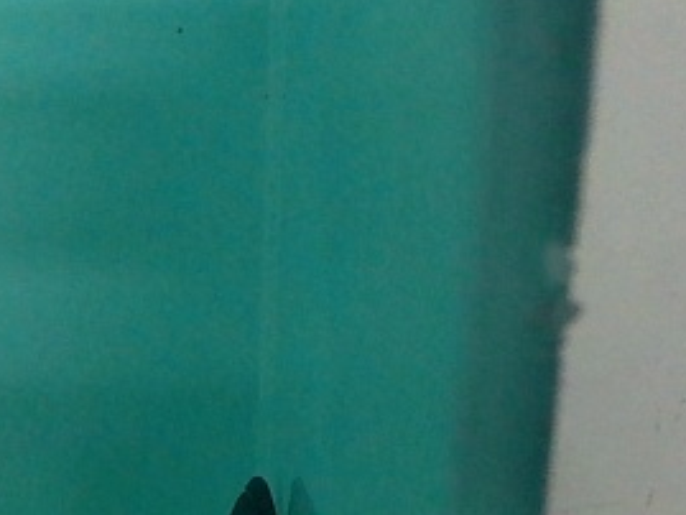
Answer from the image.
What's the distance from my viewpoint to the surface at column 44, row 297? approx. 137mm
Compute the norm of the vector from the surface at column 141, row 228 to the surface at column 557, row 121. approx. 54mm
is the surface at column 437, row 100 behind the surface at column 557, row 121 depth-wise no
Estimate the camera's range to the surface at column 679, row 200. approx. 136mm
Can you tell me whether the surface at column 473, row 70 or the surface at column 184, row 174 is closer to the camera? the surface at column 473, row 70
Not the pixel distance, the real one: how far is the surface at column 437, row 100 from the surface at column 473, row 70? approx. 4mm
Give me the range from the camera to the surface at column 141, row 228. approx. 135mm
